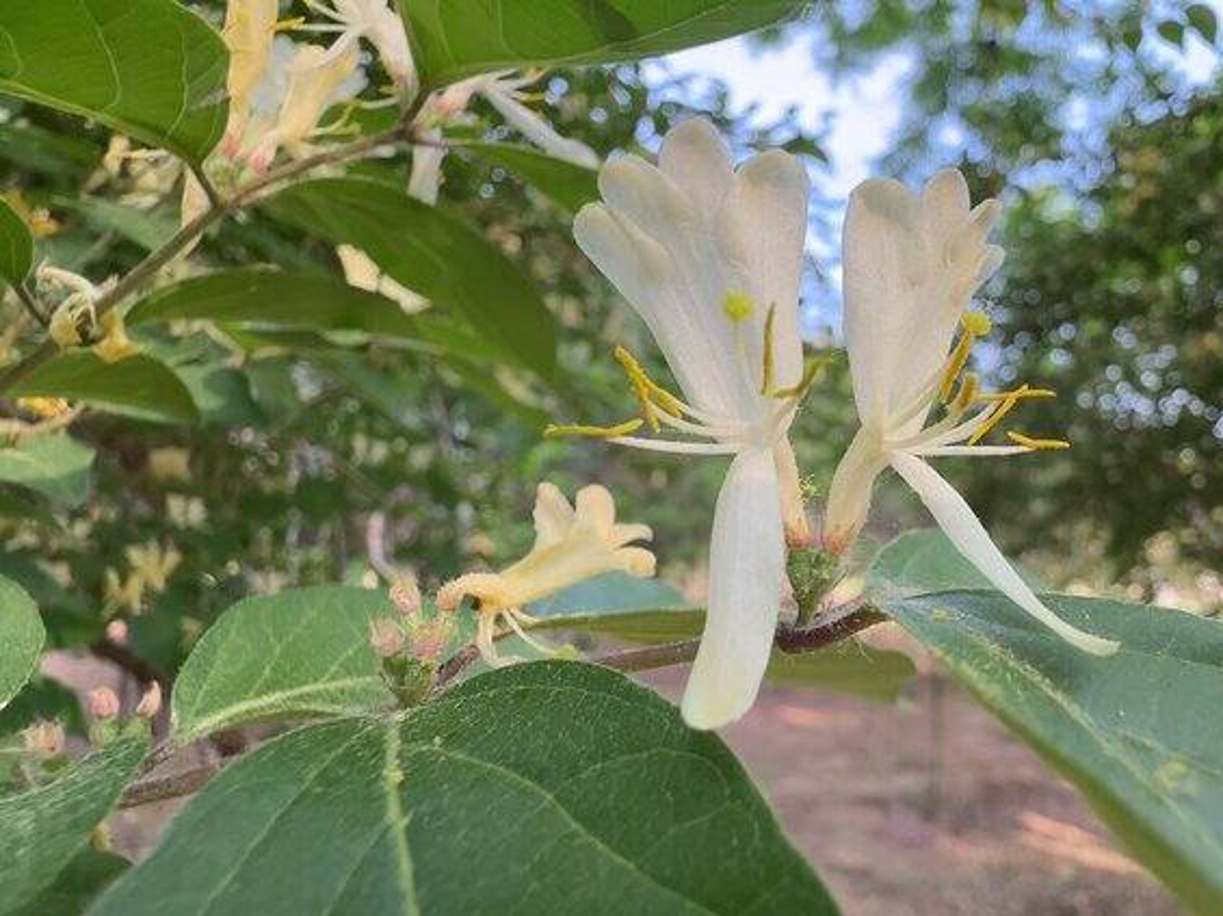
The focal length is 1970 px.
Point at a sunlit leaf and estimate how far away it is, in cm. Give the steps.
Position in the image: (429, 258)
Edge pixels: (301, 182), (553, 336)
Apparent span = sqrt((553 - 301)^2 + (336 - 182)^2) = 295 px
Actual span ≈ 2.3 cm
Distance from the camera = focal length * actual span / apparent span = 1970 * 2.3 / 295 = 15.4 cm
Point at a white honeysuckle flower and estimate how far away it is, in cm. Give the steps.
Position in the image: (719, 367)
Edge pixels: (693, 120), (750, 704)
Apparent span = sqrt((750 - 693)^2 + (704 - 120)^2) = 587 px
Actual span ≈ 3.1 cm
Distance from the camera = focal length * actual span / apparent span = 1970 * 3.1 / 587 = 10.4 cm
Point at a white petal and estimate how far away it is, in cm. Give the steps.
Position in the image: (739, 594)
Edge pixels: (715, 728), (760, 451)
Apparent span = sqrt((760 - 715)^2 + (728 - 451)^2) = 281 px
Actual span ≈ 1.4 cm
Distance from the camera = focal length * actual span / apparent span = 1970 * 1.4 / 281 = 9.8 cm
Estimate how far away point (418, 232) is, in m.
0.150
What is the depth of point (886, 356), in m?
0.108
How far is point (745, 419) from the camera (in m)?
0.108
